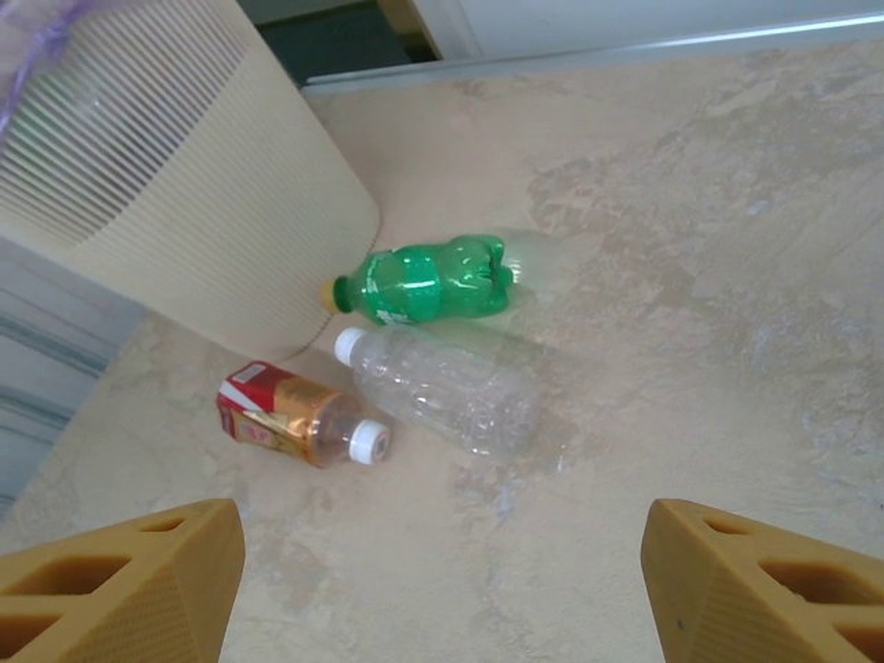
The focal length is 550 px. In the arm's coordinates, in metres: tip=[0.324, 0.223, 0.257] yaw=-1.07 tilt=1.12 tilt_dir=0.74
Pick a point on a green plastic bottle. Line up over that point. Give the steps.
Green plastic bottle: pixel (456, 279)
Spot straight below the gripper: (654, 640)
Gap right in the image ≈ -0.083 m
Gap up in the image ≈ 0.227 m
Image right, in the arm's axes = (cos(yaw), sin(yaw)) = (cos(-1.07), sin(-1.07)) = (0.480, -0.877)
Image up, in the arm's axes = (-sin(yaw), cos(yaw)) = (0.877, 0.480)
Move = gap right * image right + gap up * image up = -0.083 * (0.480, -0.877) + 0.227 * (0.877, 0.480) = (0.159, 0.182) m
Goal = tip + move = (0.324, 0.223) + (0.159, 0.182) = (0.483, 0.405) m
Length of the move = sqrt(0.159^2 + 0.182^2) = 0.242 m
Lined up before moving (within 0.02 m)? 0.242 >= 0.02, so no
